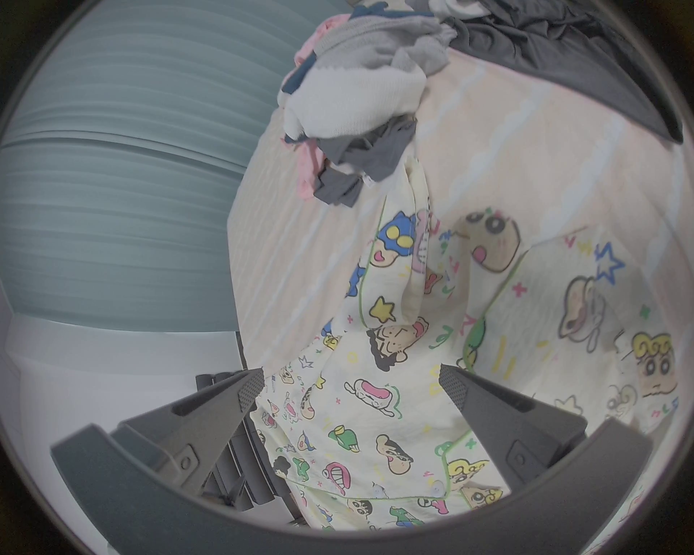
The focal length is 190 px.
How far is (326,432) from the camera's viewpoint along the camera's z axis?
19.7 centimetres

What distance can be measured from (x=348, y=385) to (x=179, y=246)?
1.537m

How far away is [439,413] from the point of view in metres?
0.121

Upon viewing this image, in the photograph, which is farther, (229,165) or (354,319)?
(229,165)

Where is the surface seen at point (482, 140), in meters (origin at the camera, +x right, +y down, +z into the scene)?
(0.119, -0.122, 0.119)

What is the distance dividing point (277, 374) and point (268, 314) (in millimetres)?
127

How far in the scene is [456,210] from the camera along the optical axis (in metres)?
0.137

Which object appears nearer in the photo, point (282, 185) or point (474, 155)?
point (474, 155)

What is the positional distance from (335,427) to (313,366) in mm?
82

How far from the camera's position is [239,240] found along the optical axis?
661mm

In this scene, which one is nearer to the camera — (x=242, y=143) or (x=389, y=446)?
(x=389, y=446)

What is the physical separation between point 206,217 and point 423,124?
4.575 feet

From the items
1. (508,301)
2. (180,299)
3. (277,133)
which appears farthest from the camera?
(180,299)

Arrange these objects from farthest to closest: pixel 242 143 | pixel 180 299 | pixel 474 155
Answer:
1. pixel 180 299
2. pixel 242 143
3. pixel 474 155

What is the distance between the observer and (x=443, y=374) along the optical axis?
3.21 inches

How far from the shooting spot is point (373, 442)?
15.3 centimetres

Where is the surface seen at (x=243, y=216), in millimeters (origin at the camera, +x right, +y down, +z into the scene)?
(-403, -240, 653)

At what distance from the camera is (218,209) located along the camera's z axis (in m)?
1.069

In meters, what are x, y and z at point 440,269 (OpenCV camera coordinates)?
(0.074, -0.006, 0.140)

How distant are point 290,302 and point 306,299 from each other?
0.051 meters

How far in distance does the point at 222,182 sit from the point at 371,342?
4.287 ft

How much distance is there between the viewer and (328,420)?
0.196 meters

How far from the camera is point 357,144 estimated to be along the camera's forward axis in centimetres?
18.3
